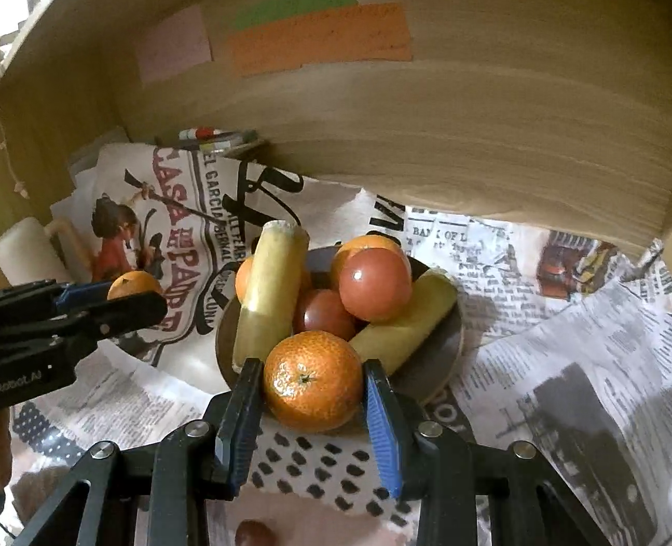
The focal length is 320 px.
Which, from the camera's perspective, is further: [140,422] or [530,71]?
[530,71]

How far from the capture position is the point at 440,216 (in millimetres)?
344

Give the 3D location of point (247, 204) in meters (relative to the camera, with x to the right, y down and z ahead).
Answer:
(-0.088, -0.070, 0.312)

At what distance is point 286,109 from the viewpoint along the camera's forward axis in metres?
0.338

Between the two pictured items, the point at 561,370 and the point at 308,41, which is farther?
the point at 308,41

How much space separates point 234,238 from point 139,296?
0.198 meters

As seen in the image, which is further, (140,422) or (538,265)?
(538,265)

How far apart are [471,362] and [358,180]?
0.782 feet

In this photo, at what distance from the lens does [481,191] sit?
315 millimetres

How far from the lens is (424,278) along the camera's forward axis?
0.239 m

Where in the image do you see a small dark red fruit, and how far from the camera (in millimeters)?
[256,539], 123 millimeters

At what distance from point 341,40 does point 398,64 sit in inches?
2.47

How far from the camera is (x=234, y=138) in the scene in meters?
0.345

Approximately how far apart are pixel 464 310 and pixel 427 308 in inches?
2.91

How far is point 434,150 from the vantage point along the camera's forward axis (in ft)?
1.016

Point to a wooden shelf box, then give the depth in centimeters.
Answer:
(475, 144), 28.8 centimeters

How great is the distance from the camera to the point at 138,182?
30.5cm

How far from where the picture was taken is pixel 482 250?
33.1 cm

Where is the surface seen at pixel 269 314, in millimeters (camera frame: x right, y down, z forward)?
(-42, 26, 200)
